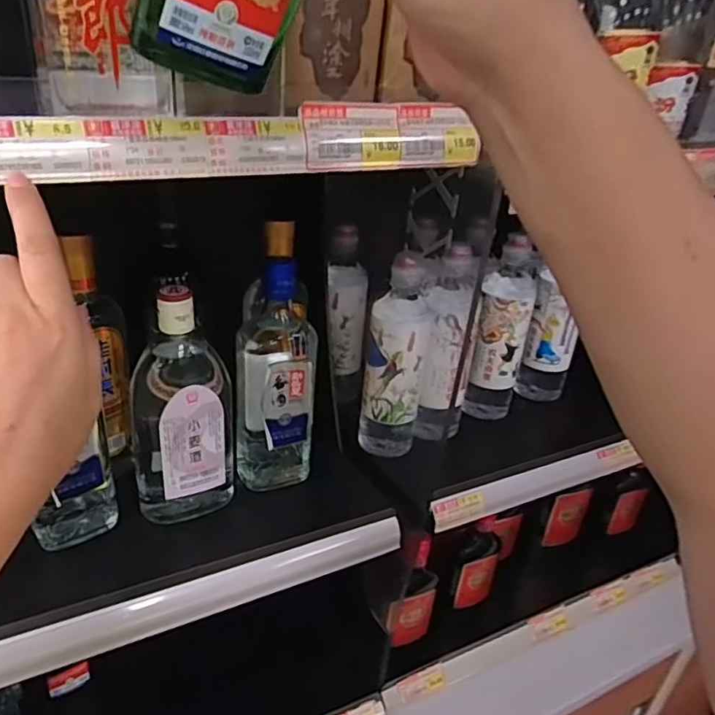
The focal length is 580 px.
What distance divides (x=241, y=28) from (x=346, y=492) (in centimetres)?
47.4

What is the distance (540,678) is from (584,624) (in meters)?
0.106

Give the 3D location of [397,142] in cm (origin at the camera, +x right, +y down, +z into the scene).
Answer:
(2.3, -13.6, 38.4)

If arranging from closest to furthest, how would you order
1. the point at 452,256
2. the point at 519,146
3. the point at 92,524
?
the point at 519,146 → the point at 92,524 → the point at 452,256

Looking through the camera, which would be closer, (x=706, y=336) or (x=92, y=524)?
(x=706, y=336)

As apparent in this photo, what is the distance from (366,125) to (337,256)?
33.9cm

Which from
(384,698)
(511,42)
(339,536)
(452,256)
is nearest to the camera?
(511,42)

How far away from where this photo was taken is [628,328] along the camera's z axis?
263 millimetres

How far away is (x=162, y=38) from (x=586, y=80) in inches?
6.37

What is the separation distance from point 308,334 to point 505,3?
384 millimetres

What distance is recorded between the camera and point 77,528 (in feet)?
1.619

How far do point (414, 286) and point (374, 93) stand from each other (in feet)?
0.811

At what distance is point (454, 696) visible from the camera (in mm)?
821

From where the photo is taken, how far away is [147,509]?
1.759ft

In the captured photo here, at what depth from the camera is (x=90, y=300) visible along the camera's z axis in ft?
1.649

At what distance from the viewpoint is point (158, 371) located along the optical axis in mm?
492

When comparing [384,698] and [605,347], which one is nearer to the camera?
[605,347]

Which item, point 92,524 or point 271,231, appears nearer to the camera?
point 92,524

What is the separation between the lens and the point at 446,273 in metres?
0.661

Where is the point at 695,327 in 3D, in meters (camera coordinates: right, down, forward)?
(0.135, -0.012, 0.258)

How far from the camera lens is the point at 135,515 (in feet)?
1.737

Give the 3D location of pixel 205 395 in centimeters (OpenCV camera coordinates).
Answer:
(-13.3, 3.3, 48.8)

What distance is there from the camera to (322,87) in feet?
1.216
